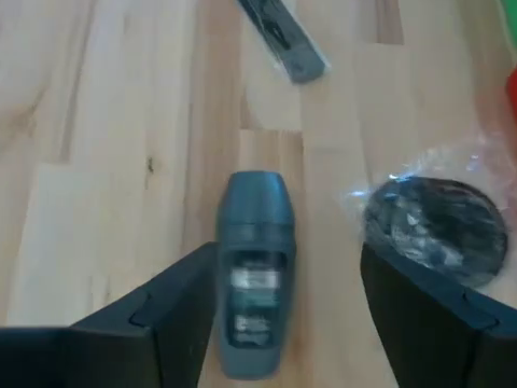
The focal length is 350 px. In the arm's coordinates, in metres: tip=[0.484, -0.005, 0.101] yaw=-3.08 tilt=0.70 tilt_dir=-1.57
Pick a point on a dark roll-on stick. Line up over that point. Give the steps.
Dark roll-on stick: pixel (254, 271)
Spot straight below the gripper: (279, 284)
Offset right in the image ≈ -0.013 m
Offset up in the image ≈ 0.007 m
Image right, in the arm's axes = (cos(yaw), sin(yaw)) = (cos(-3.08), sin(-3.08)) = (-0.998, -0.062)
Image up, in the arm's axes = (-sin(yaw), cos(yaw)) = (0.062, -0.998)
Move = offset right × image right + offset up × image up = -0.013 × (-0.998, -0.062) + 0.007 × (0.062, -0.998) = (0.013, -0.006) m
New position = tip + move = (0.484, -0.005) + (0.013, -0.006) = (0.497, -0.011) m
Distance to move = √(0.013² + (-0.006)²) = 0.014 m
Lined up before moving (within 0.02 m)? 0.014 < 0.02, so yes
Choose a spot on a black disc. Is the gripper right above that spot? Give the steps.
Black disc: pixel (437, 220)
Spot straight below the gripper: (279, 284)
Offset right in the image ≈ 0.108 m
Offset up in the image ≈ 0.044 m
Image right, in the arm's axes = (cos(yaw), sin(yaw)) = (cos(-3.08), sin(-3.08)) = (-0.998, -0.062)
Image up, in the arm's axes = (-sin(yaw), cos(yaw)) = (0.062, -0.998)
Move = offset right × image right + offset up × image up = 0.108 × (-0.998, -0.062) + 0.044 × (0.062, -0.998) = (-0.105, -0.051) m
New position = tip + move = (0.484, -0.005) + (-0.105, -0.051) = (0.379, -0.056) m
Distance to move = √((-0.105)² + (-0.051)²) = 0.117 m
Lined up (within 0.02 m)? 0.117 ≥ 0.02, so no
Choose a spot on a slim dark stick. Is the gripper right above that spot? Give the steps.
Slim dark stick: pixel (279, 42)
Spot straight below the gripper: (279, 284)
Offset right in the image ≈ 0.006 m
Offset up in the image ≈ 0.183 m
Image right, in the arm's axes = (cos(yaw), sin(yaw)) = (cos(-3.08), sin(-3.08)) = (-0.998, -0.062)
Image up, in the arm's axes = (-sin(yaw), cos(yaw)) = (0.062, -0.998)
Move = offset right × image right + offset up × image up = 0.006 × (-0.998, -0.062) + 0.183 × (0.062, -0.998) = (0.005, -0.183) m
New position = tip + move = (0.484, -0.005) + (0.005, -0.183) = (0.489, -0.188) m
Distance to move = √(0.005² + (-0.183)²) = 0.183 m
Lined up (within 0.02 m)? 0.183 ≥ 0.02, so no
